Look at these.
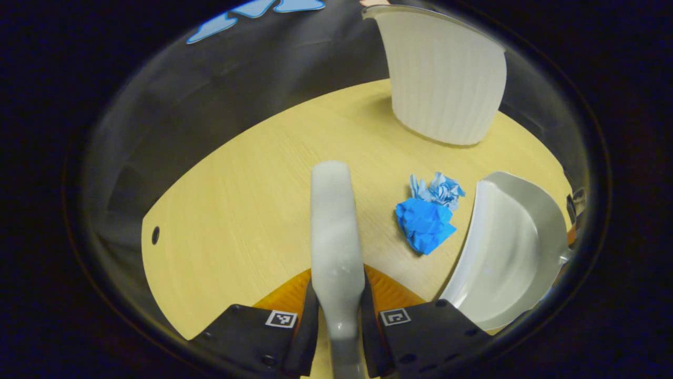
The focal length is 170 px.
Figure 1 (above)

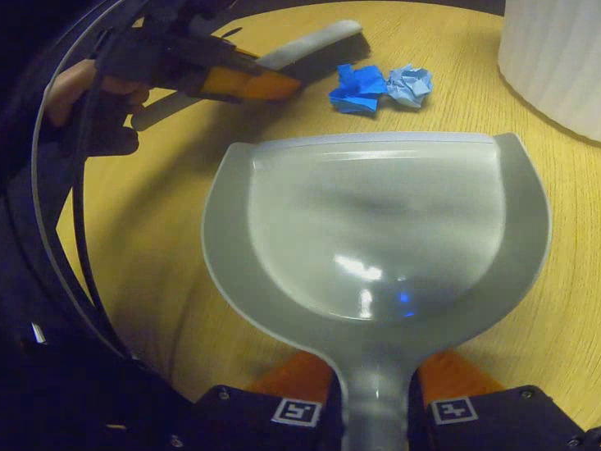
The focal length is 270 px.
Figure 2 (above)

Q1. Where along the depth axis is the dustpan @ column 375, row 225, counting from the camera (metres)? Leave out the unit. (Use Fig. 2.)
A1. 0.162

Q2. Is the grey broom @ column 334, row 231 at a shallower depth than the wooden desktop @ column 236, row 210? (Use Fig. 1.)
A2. Yes.

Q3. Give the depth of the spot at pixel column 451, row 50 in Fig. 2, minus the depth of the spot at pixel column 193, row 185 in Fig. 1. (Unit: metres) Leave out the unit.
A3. -0.053

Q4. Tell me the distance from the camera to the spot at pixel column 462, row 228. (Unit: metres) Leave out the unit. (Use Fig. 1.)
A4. 0.149

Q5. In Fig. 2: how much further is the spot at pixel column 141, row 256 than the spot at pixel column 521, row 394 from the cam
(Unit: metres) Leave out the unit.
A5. 0.225

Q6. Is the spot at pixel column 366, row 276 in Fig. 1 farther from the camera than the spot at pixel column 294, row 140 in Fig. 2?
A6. No.

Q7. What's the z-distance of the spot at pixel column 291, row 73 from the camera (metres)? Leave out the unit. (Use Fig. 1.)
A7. 0.299

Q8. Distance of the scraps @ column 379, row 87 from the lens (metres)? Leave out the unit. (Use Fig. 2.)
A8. 0.210

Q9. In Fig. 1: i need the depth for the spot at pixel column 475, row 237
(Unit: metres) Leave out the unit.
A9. 0.135

